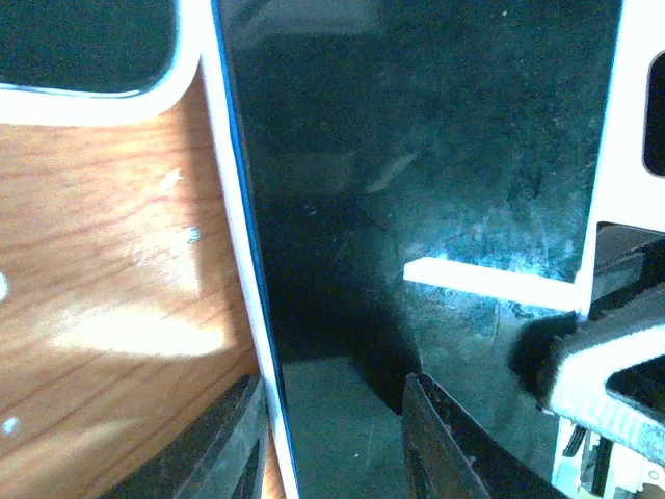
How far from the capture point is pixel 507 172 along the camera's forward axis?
92 millimetres

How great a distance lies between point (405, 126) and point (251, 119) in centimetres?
3.1

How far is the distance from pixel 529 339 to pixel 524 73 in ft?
0.214

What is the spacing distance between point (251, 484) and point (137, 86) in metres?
0.076

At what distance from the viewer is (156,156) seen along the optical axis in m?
0.071

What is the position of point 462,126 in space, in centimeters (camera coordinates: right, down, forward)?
(2.9, -2.7, 8.6)

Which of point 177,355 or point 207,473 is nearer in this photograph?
point 207,473

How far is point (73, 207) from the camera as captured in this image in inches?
2.47

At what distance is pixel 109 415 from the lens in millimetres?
72

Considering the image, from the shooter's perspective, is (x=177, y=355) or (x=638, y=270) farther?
(x=638, y=270)

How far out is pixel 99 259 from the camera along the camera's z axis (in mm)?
67

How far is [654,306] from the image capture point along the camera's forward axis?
3.69 inches

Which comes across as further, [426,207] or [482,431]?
[426,207]

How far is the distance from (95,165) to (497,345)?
0.320ft

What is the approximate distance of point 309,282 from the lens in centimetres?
8.9

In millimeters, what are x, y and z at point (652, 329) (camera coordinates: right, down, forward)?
(72, 17, 89)

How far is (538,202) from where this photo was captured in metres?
0.096
